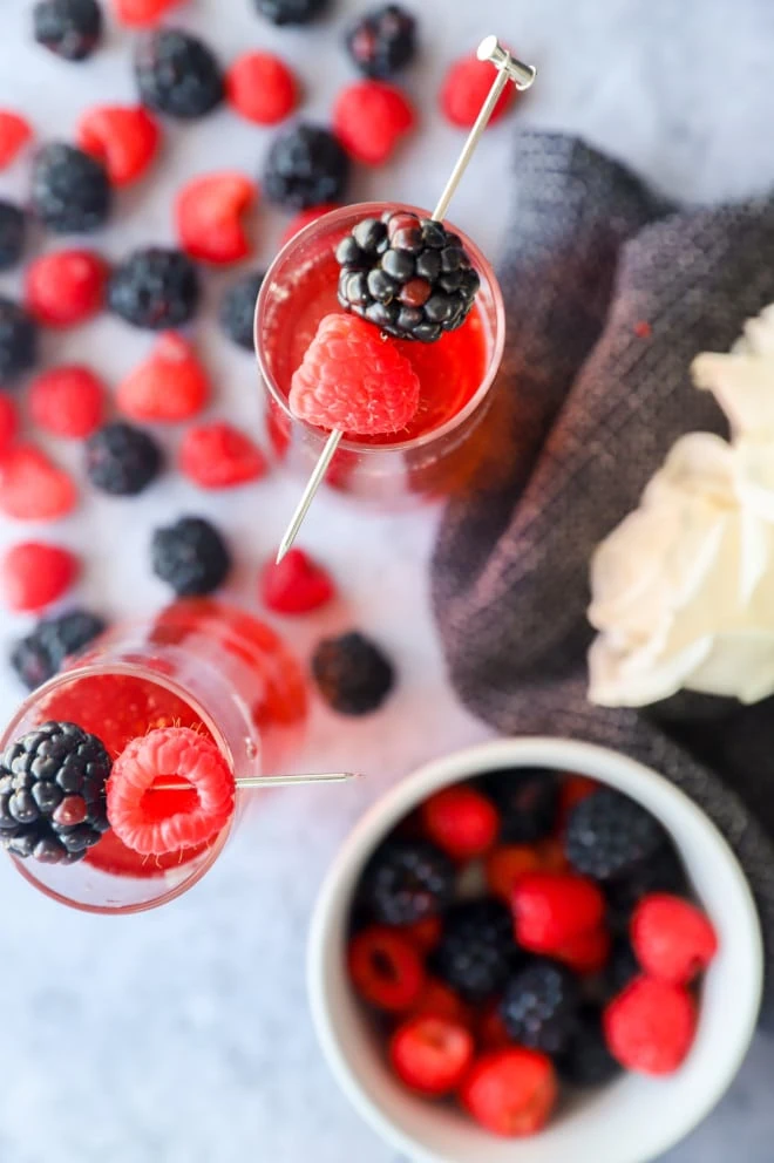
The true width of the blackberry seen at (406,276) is 2 centimetres.
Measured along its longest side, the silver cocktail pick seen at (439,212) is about 11 centimetres.
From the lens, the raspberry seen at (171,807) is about 36 centimetres away.
